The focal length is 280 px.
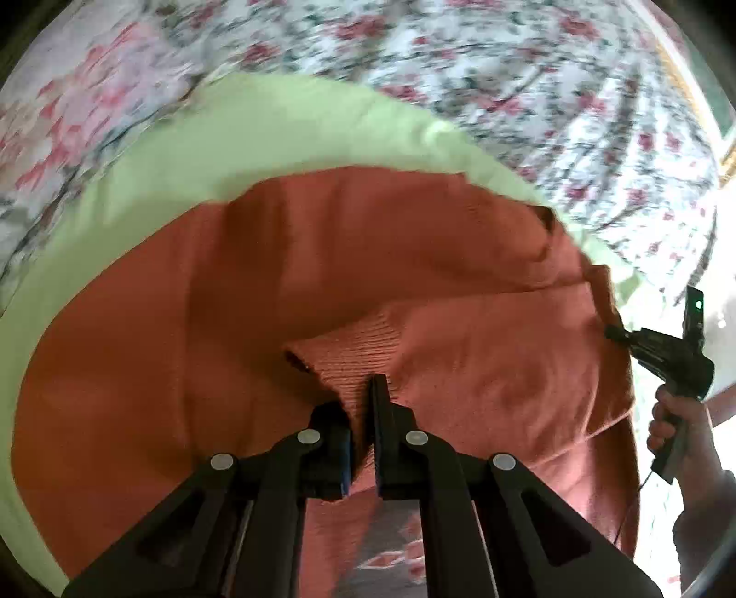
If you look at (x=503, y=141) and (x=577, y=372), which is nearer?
(x=577, y=372)

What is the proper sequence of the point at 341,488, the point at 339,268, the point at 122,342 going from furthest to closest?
1. the point at 339,268
2. the point at 122,342
3. the point at 341,488

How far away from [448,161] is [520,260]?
126 millimetres

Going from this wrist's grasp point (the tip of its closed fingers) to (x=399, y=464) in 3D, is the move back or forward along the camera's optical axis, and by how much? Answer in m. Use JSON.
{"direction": "back", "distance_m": 0.062}

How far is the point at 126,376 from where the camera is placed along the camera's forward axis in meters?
0.108

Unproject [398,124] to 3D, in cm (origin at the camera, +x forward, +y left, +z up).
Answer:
(25.0, -3.6, 19.2)

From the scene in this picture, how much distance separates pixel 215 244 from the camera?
0.155 meters

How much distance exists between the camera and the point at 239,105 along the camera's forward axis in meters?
0.201

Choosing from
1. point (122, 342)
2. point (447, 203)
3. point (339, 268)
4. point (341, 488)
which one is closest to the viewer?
point (341, 488)

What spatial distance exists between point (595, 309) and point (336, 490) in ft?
1.008

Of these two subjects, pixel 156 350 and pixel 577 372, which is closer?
pixel 156 350

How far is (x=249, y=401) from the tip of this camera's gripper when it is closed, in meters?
0.060

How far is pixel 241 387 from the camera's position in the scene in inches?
5.28

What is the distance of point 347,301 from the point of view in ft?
0.577

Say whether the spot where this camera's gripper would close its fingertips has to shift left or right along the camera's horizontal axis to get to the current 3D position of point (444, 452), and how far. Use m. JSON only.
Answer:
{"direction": "right", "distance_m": 0.022}

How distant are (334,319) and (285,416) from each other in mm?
63

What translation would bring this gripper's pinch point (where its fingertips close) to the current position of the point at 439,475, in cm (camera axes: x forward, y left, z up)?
(-7.2, -1.9, -0.5)

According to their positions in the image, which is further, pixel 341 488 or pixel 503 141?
pixel 503 141

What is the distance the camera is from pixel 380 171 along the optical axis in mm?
216

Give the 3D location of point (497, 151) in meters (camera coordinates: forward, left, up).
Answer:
(0.283, -0.164, 0.195)

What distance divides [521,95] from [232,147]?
0.988 feet

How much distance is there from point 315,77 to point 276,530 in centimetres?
35.5

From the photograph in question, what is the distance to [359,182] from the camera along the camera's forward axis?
205mm

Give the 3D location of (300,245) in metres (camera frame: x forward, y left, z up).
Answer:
(0.170, 0.039, 0.039)

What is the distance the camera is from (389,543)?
128 mm

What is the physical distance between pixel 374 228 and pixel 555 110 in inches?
10.63

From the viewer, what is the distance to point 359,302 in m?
0.178
